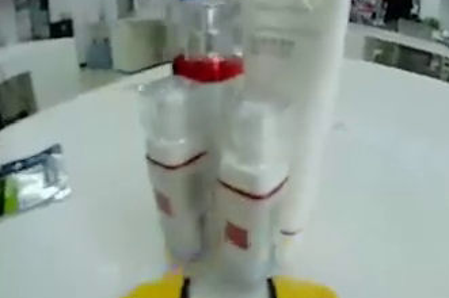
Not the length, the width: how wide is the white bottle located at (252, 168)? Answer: 3.2 centimetres
